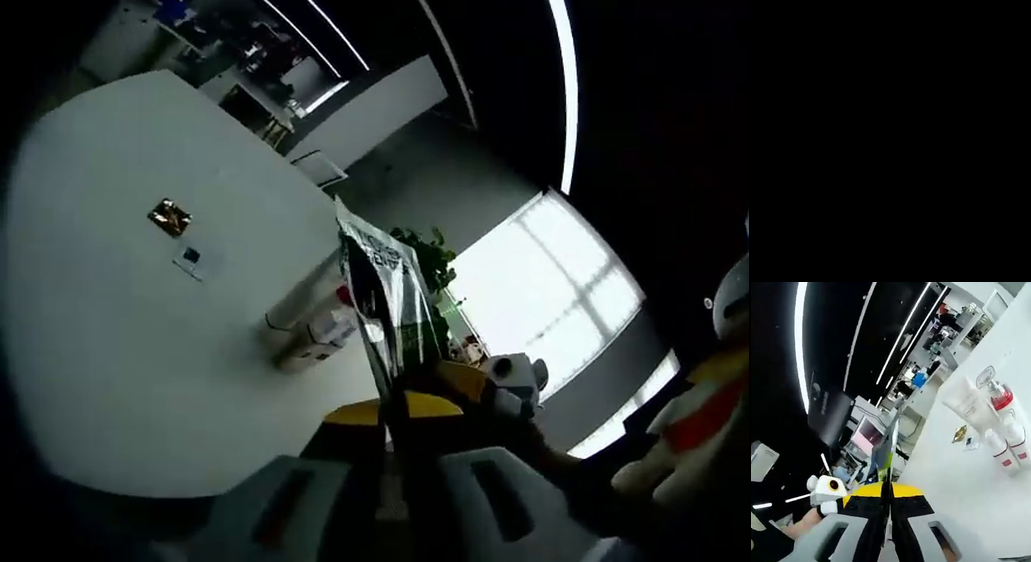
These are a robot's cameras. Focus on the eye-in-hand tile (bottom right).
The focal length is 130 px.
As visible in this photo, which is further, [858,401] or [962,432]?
[858,401]

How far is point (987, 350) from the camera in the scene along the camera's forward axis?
21.13 inches

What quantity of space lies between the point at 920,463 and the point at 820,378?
0.718 metres

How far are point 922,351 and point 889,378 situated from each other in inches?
74.12

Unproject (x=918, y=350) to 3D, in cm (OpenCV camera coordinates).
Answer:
(118.9, -303.1, 485.8)

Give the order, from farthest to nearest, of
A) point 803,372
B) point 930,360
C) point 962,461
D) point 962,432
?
point 930,360 → point 803,372 → point 962,432 → point 962,461

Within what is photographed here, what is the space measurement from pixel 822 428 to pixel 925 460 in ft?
2.663

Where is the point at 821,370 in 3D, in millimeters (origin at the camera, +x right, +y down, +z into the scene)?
(-1596, -1218, 2602)

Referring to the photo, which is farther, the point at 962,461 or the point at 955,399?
the point at 962,461

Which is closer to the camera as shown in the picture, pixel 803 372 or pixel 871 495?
pixel 871 495

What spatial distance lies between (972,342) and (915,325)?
3081 millimetres

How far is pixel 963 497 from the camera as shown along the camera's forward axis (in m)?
0.226

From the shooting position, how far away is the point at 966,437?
0.372m

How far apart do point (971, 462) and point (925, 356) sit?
18.297ft

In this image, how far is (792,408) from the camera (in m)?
2.330

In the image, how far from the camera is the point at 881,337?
3.672m

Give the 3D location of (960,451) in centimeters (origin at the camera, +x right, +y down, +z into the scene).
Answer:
(21.5, 9.0, 35.8)

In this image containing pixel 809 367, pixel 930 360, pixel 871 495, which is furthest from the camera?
pixel 930 360

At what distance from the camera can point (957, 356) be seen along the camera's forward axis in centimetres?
183.5

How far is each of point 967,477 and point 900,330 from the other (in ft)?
17.265

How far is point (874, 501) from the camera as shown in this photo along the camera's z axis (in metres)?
0.076

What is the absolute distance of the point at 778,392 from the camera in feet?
5.714

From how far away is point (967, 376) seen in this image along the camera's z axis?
2.152 feet
